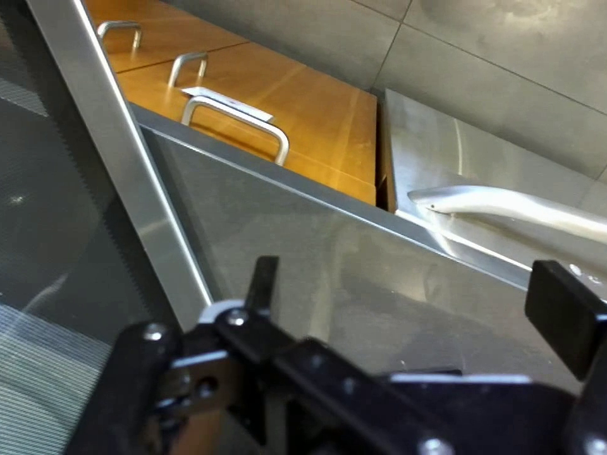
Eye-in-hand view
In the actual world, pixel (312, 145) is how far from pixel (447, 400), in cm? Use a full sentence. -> distance from pixel (312, 145) to pixel (447, 400) is roughly 47.3 cm
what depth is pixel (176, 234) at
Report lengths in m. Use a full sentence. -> Pixel (176, 234) is at a depth of 0.351 m.
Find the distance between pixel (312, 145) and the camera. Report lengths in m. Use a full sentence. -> Pixel (312, 145) has a depth from the camera of 0.544 m.
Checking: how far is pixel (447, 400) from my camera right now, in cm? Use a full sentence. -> The distance between the lens and pixel (447, 400) is 8.9 cm.
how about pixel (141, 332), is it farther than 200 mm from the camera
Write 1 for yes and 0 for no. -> 0
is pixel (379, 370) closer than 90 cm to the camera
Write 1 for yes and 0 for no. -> 1
